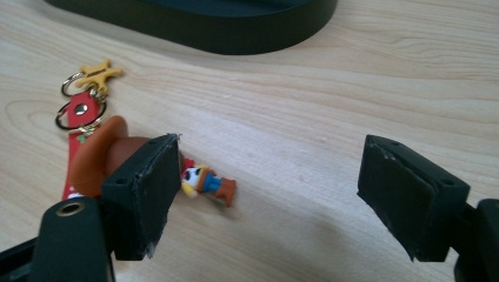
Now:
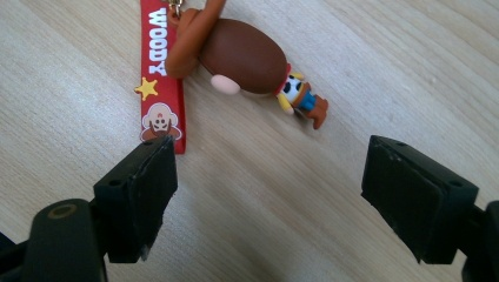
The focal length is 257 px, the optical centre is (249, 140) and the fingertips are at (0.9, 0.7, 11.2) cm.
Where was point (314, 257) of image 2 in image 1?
out of view
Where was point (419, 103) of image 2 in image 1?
[321, 160]
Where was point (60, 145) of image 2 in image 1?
out of view
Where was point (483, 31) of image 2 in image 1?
[343, 97]
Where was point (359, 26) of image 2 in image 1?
[248, 120]
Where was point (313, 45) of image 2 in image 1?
[214, 143]
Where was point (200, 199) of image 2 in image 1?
out of view
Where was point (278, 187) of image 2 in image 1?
out of view
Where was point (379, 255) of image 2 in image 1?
out of view
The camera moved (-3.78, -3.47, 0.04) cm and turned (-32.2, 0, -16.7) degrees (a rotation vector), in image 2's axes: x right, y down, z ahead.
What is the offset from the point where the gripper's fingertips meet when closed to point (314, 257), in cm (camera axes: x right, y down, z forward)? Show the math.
Match in image 1: out of view, so can't triangulate
Depth by eye ≈ 12.5 cm
Right of the camera = (x - centre x) × depth / focal length = (314 - 249) × 12.5 / 257 = 3.2 cm
Down from the camera = (y - centre y) × depth / focal length = (257 - 140) × 12.5 / 257 = 5.7 cm
From the fingertips = (right, down, depth) - fingertips = (3.2, 5.7, 12.5) - (0.9, 0.7, 11.2) = (2.3, 5.0, 1.3) cm
If I closed now, would that point be between the fingertips? no
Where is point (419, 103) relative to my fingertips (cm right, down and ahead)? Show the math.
Match in image 1: (321, 160)
Lens distortion: small
Without the rotation = (321, 160) rotated by (32.2, 0, 16.7) degrees = (341, 31)
Disparity in x = 341 - 419 = -78 px
Pixels from centre = 341 - 249 = 92 px
Depth = (focal length × move right - pixels from centre × move ahead) / disparity = (257 × (-3.78) - 92 × 0.04) / (-78) = (-971.46 - 3.68) / (-78) = -975.14 / (-78) = 12.5 cm
Right of the camera = (x - centre x) × depth / focal length = (419 - 249) × 12.5 / 257 = 8.3 cm
Down from the camera = (y - centre y) × depth / focal length = (103 - 140) × 12.5 / 257 = -1.8 cm
From the fingertips = (right, down, depth) - fingertips = (8.3, -1.8, 12.5) - (0.9, 0.7, 11.2) = (7.4, -2.5, 1.3) cm
If I closed now, would that point be between the fingertips? no
